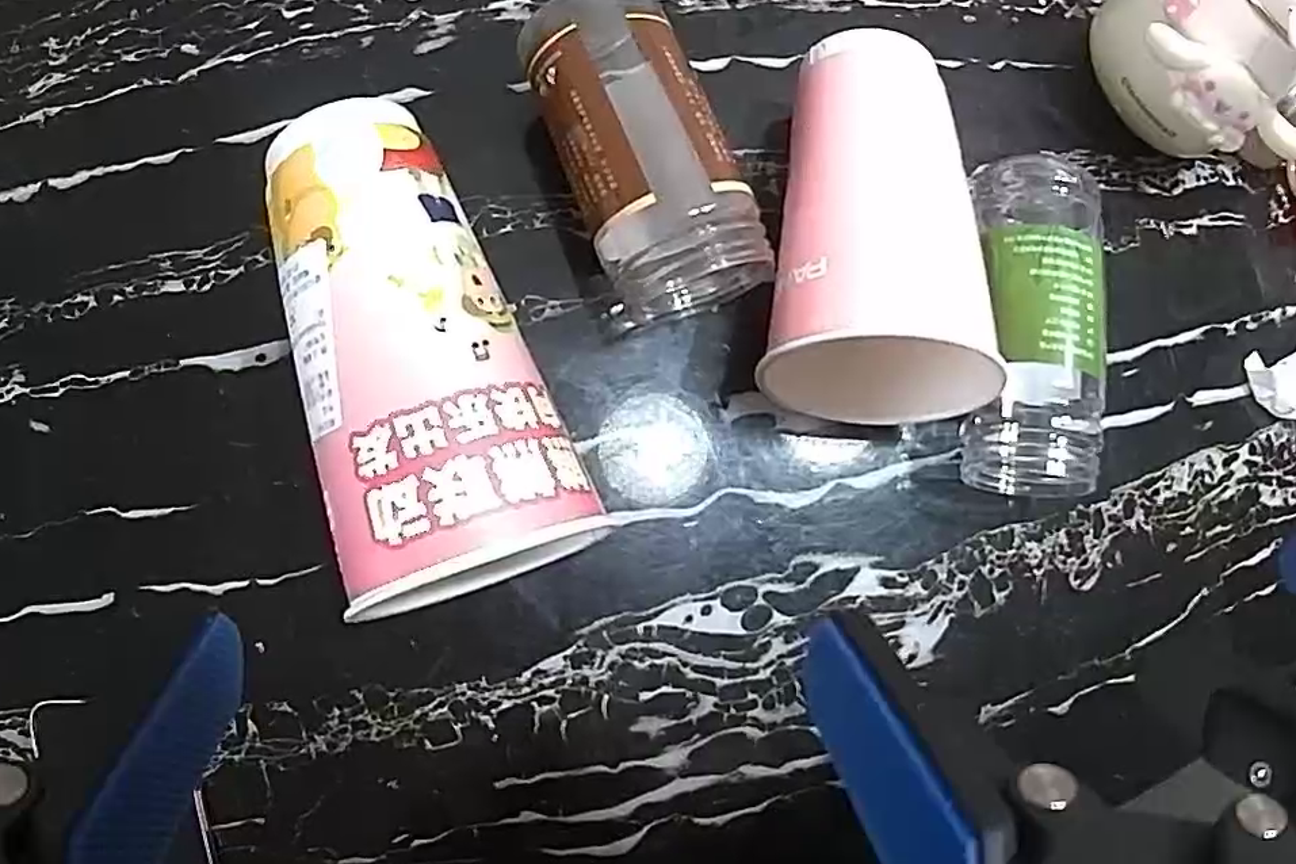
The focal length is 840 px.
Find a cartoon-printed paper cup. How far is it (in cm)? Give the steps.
Pixel: (406, 351)
Opposite edges: (296, 380), (513, 311)
Apparent size = √((513 − 296)² + (380 − 311)²) = 228 px
True size ≈ 7.0 cm
Distance from the camera = focal length × true size / apparent size = 840 × 7.0 / 228 = 25.8 cm
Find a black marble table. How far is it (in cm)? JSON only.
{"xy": [406, 730], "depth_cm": 28.4}
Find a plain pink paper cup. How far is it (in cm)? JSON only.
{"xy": [880, 229], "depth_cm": 24.8}
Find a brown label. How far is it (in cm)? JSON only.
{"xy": [601, 125], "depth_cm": 27.6}
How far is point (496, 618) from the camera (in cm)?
29.4
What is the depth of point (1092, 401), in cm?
25.7
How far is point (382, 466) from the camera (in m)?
0.225
